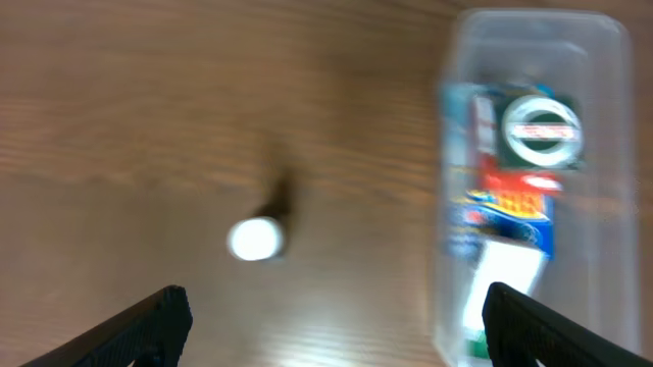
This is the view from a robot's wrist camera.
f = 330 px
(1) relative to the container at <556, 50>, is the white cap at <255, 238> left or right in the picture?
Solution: left
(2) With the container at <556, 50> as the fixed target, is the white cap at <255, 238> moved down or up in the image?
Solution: up
